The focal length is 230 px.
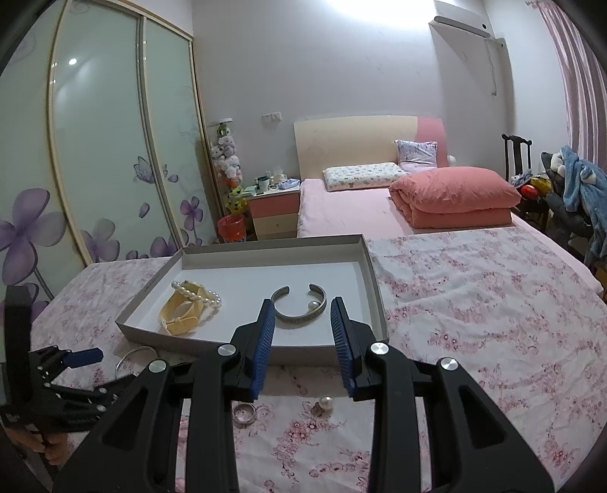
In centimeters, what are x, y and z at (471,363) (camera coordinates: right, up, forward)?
(16.1, -11.2, 16.0)

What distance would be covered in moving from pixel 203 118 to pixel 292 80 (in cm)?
94.6

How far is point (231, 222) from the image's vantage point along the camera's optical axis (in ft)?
6.894

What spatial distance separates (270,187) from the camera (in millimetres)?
2025

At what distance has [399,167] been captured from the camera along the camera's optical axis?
1895 millimetres

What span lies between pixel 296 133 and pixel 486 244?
196.9cm

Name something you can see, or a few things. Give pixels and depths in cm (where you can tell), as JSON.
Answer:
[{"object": "ring", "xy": [244, 412]}, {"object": "floral cloth", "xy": [474, 322], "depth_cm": 20.1}, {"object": "pearl earring", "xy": [324, 405], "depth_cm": 15.8}, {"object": "silver cuff bracelet", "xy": [300, 309]}, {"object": "bed", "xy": [379, 205], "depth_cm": 141.2}, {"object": "grey tray", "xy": [326, 347], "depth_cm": 18.1}]

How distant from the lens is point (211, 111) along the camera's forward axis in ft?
6.271

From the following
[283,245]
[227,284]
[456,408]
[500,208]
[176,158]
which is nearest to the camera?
[456,408]

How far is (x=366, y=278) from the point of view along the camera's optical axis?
300 millimetres

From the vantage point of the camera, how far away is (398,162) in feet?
6.341

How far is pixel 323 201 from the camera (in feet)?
5.194

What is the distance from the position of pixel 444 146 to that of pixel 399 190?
119.4 cm

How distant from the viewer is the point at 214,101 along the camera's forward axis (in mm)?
1864

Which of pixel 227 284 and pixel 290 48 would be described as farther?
pixel 290 48

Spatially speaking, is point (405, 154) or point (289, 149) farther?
point (289, 149)

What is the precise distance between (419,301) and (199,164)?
2179 mm

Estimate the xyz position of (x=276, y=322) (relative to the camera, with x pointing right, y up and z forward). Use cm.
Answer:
(-3.1, -8.7, 25.9)
